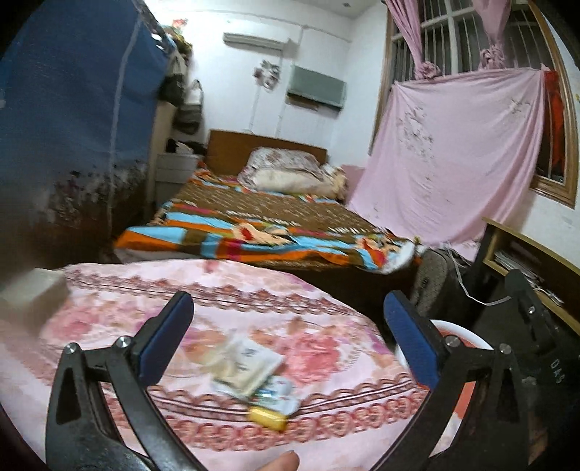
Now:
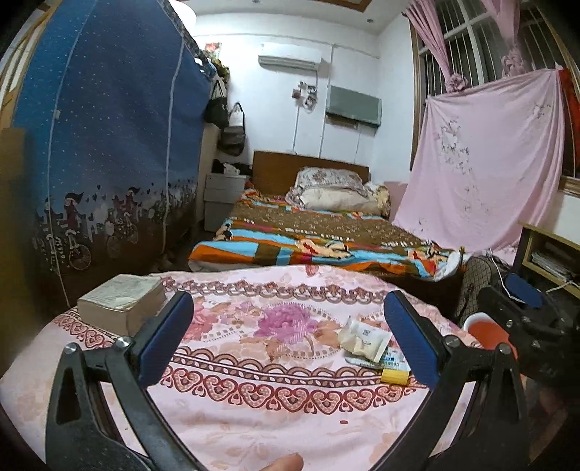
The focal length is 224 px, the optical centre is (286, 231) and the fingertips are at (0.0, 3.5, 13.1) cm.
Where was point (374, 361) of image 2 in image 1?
[245, 393]
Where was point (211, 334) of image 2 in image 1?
[89, 336]
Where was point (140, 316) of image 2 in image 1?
[39, 316]
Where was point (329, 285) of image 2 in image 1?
[223, 285]
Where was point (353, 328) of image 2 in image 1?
[234, 345]
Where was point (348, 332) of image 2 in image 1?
[223, 351]
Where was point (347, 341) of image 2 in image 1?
[215, 363]
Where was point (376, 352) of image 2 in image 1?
[250, 383]
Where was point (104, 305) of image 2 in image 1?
[11, 303]
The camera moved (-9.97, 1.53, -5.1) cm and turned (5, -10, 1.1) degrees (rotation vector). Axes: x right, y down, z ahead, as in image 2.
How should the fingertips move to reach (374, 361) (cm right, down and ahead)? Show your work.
Match in image 1: (245, 393)
Lens distortion: too large to triangulate
Estimated depth ≈ 19.1 cm
Right of the camera ≈ 9.2 cm
Down from the camera ≈ 13.6 cm
From the fingertips = (right, down, depth) - fingertips = (9.2, 13.6, 19.1) - (0.0, 3.5, 13.1) = (9.2, 10.1, 6.0) cm
Between the fingers? no
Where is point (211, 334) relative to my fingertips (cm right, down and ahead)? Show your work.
Match in image 1: (89, 336)
Lens distortion: too large to triangulate
Estimated depth ≈ 22.5 cm
Right of the camera ≈ -8.5 cm
Down from the camera ≈ 11.8 cm
From the fingertips = (right, down, depth) - fingertips = (-8.5, 11.8, 22.5) - (0.0, 3.5, 13.1) = (-8.5, 8.3, 9.4) cm
Between the fingers? no
